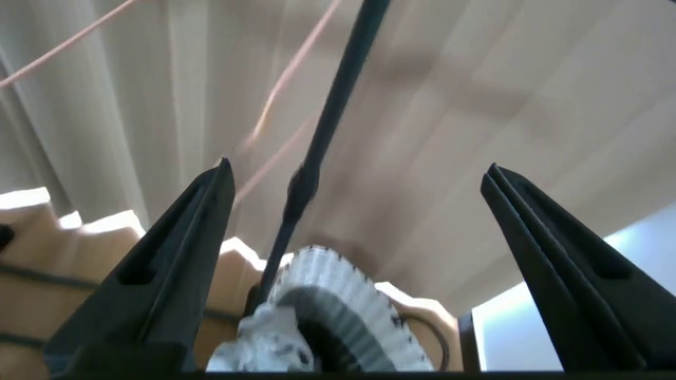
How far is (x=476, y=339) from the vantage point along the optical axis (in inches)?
43.75

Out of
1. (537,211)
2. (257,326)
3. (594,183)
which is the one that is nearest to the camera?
(537,211)

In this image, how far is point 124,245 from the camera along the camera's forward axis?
1008mm

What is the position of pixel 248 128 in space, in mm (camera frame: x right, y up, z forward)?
(-187, 136, 726)

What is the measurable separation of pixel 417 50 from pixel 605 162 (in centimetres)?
46.2

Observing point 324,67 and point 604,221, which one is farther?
point 604,221

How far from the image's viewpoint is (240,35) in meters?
0.570

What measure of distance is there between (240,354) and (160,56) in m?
0.520

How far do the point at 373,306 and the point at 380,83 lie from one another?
454 mm

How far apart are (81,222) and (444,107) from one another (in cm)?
104.4

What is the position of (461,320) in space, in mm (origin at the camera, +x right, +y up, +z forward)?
(433, -448, 1208)

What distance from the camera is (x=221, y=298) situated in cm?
100.8

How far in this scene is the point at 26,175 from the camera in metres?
0.868

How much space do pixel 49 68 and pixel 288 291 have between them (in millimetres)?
626

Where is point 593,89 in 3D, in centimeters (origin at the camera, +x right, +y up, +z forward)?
(48.0, 19.6, 64.3)

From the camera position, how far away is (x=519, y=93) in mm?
668

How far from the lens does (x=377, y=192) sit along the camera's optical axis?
0.921 m

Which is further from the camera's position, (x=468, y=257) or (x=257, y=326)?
(x=468, y=257)

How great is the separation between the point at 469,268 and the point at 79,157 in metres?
1.106

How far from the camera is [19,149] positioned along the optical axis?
0.798 m

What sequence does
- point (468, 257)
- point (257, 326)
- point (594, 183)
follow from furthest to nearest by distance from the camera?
point (468, 257), point (594, 183), point (257, 326)

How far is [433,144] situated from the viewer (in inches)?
30.67

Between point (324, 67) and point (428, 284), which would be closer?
point (324, 67)
